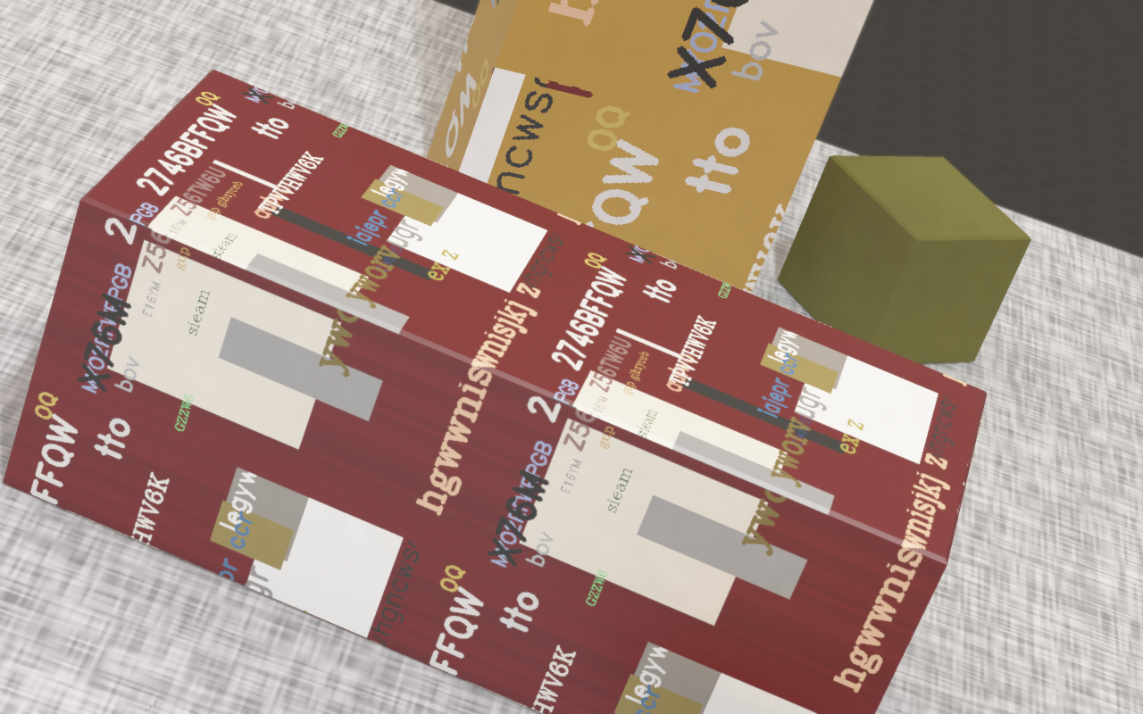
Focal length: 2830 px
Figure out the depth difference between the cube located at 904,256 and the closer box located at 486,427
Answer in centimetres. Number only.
18.9

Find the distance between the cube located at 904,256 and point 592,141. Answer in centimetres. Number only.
8.9

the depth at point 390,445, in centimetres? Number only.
57.3

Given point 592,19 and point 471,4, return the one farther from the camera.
point 471,4

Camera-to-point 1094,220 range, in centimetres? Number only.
250.9

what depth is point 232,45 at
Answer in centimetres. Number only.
81.4

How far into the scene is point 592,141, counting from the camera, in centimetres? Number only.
74.7

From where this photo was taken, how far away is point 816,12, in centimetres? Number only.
73.5

